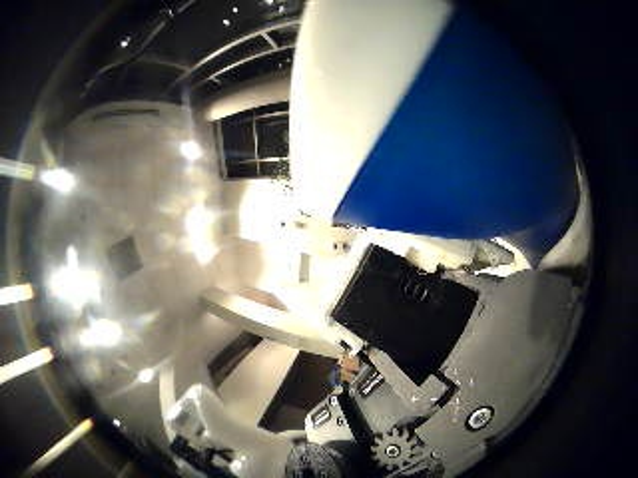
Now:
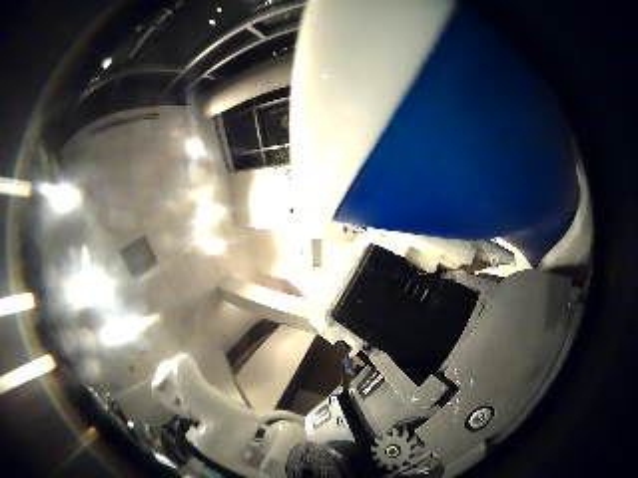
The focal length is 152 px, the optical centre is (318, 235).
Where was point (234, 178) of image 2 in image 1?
[227, 186]
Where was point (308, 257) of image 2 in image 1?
[294, 272]
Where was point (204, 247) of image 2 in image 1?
[191, 255]
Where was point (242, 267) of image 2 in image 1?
[227, 279]
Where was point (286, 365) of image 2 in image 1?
[269, 380]
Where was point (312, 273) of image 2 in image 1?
[297, 288]
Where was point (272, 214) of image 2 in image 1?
[262, 226]
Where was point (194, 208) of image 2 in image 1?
[185, 212]
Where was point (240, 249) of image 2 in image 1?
[227, 260]
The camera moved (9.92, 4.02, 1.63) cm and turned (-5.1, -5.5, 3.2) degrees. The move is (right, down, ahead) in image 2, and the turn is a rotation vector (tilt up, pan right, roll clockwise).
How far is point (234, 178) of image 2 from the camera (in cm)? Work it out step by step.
Match in image 1: (227, 186)
Lens distortion: too large to triangulate
Depth by eye ~ 325.8 cm
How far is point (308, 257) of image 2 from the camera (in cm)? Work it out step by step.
Match in image 1: (294, 272)
Lens distortion: small
With the camera's turn undone = (294, 272) rotated by (5.1, 5.5, -3.2) degrees = (311, 258)
Shift in x = 311 - 308 = 3 px, too small to triangulate
Depth by eye ~ 362.1 cm
